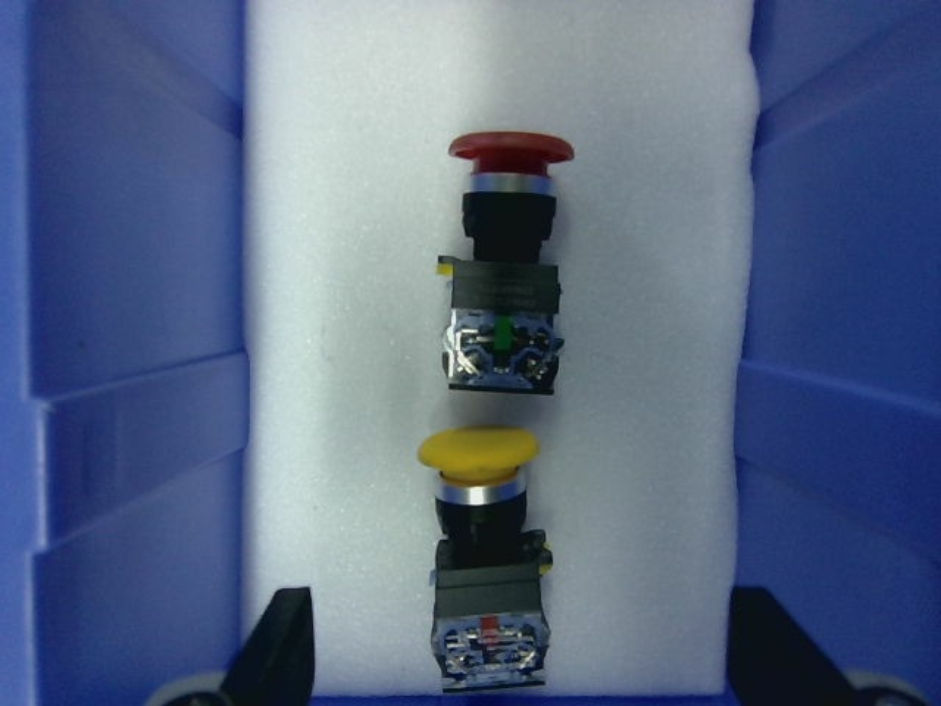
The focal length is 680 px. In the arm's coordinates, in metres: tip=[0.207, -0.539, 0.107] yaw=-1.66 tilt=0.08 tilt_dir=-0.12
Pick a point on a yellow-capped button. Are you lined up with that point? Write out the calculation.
Yellow-capped button: at (478, 559)
Going straight down, the gripper lands at: (515, 534)
Error right in the picture ≈ -0.011 m
Error up in the picture ≈ -0.007 m
Picture right, in the arm's axes = (cos(yaw), sin(yaw)) = (cos(-1.66), sin(-1.66)) = (-0.089, -0.996)
Picture up, in the arm's axes = (-sin(yaw), cos(yaw)) = (0.996, -0.089)
Move = error right × picture right + error up × picture up = -0.011 × (-0.089, -0.996) + (-0.007) × (0.996, -0.089) = (-0.006, 0.012) m
Goal = tip + move = (0.207, -0.539) + (-0.006, 0.012) = (0.201, -0.527) m
Length of the move = √((-0.006)² + 0.012²) = 0.013 m
Lined up (within 0.02 m)? 0.013 < 0.02, so yes
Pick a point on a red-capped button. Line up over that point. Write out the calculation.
Red-capped button: at (509, 294)
Going straight down, the gripper lands at: (515, 534)
Error right in the picture ≈ -0.001 m
Error up in the picture ≈ 0.074 m
Picture right, in the arm's axes = (cos(yaw), sin(yaw)) = (cos(-1.66), sin(-1.66)) = (-0.089, -0.996)
Picture up, in the arm's axes = (-sin(yaw), cos(yaw)) = (0.996, -0.089)
Move = error right × picture right + error up × picture up = -0.001 × (-0.089, -0.996) + 0.074 × (0.996, -0.089) = (0.074, -0.006) m
Goal = tip + move = (0.207, -0.539) + (0.074, -0.006) = (0.281, -0.545) m
Length of the move = √(0.074² + (-0.006)²) = 0.074 m
Lined up before the move (within 0.02 m)? 0.074 ≥ 0.02, so no
